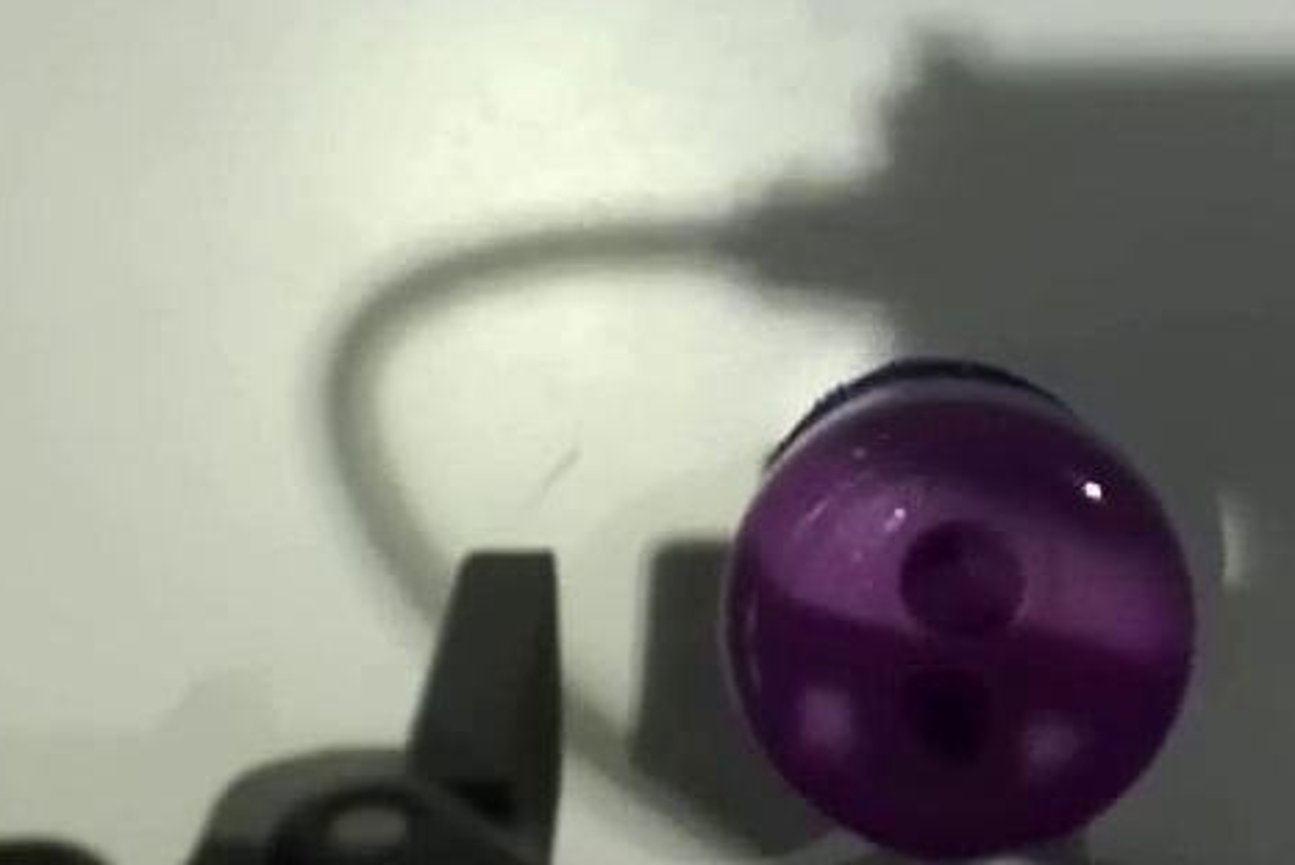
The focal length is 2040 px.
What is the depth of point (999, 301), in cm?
24.8
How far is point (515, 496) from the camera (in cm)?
25.4
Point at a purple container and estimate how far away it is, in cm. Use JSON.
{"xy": [957, 563], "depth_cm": 19.2}
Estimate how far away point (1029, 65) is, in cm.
24.6
